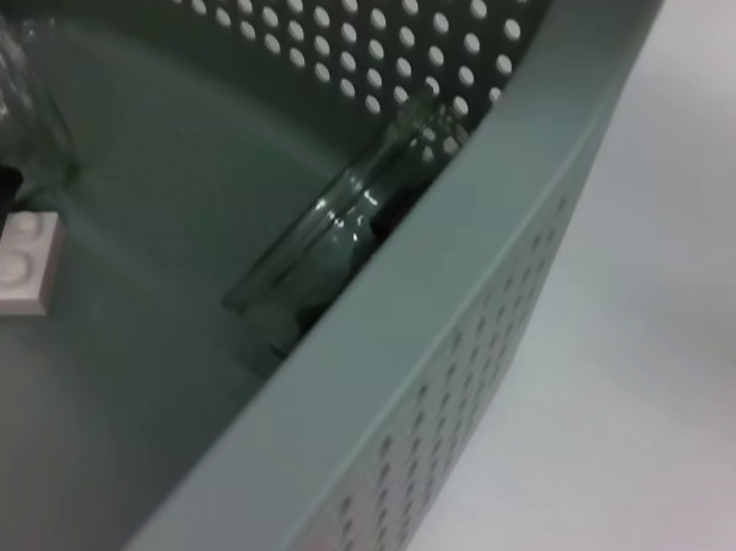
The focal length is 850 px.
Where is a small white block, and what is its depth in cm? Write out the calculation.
Location: (23, 278)
Endpoints: (13, 315), (36, 214)
Size in the image = sqrt((36 - 13)**2 + (315 - 214)**2) = 104 px
True size ~ 3.3 cm
Depth = focal length * true size / size in the image = 850 * 3.3 / 104 = 27.0 cm
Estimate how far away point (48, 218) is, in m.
0.267
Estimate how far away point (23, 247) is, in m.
0.261
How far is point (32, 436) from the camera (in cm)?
23.7
